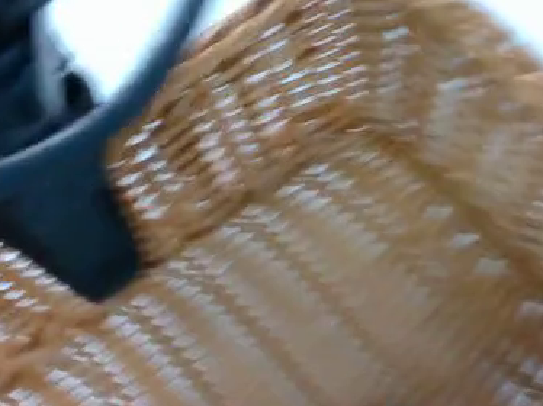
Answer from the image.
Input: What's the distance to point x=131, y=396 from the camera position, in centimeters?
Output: 34.9 centimeters
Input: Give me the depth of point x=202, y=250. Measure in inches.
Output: 14.9 inches
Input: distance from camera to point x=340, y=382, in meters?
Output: 0.343 meters
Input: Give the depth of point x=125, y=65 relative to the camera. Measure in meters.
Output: 0.425 meters
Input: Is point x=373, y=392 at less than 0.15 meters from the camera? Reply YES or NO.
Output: NO
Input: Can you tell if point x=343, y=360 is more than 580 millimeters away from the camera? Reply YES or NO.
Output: NO
